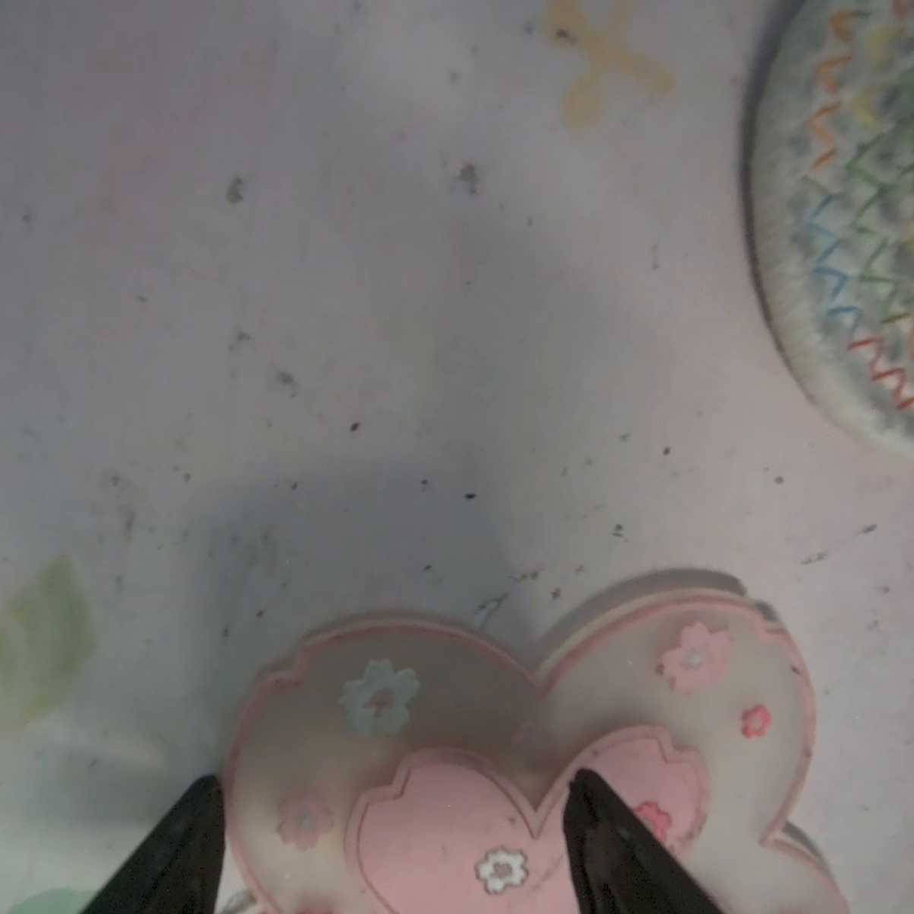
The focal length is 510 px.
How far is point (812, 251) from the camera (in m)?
0.092
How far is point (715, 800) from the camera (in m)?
0.111
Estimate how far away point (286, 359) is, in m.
0.084
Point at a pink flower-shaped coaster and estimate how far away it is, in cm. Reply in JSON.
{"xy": [410, 750], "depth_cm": 9.7}
